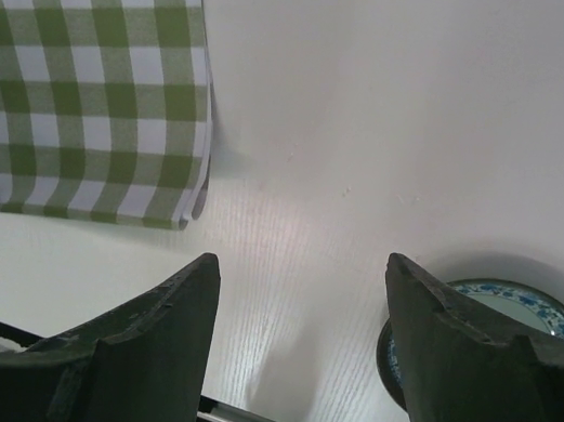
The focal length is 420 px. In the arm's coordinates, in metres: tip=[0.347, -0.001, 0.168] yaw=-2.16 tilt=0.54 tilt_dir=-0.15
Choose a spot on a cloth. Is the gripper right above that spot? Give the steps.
Cloth: at (84, 118)
Where the gripper would land: (358, 149)
Gap right in the image ≈ -0.213 m
Gap up in the image ≈ 0.011 m
Image right, in the arm's axes = (cos(yaw), sin(yaw)) = (cos(-2.16), sin(-2.16)) = (-0.556, -0.831)
Image up, in the arm's axes = (-sin(yaw), cos(yaw)) = (0.831, -0.556)
Move = gap right × image right + gap up × image up = -0.213 × (-0.556, -0.831) + 0.011 × (0.831, -0.556) = (0.128, 0.171) m
New position = tip + move = (0.347, -0.001) + (0.128, 0.171) = (0.475, 0.170) m
Length of the move = √(0.128² + 0.171²) = 0.214 m
Lined up (within 0.02 m)? 0.214 ≥ 0.02, so no
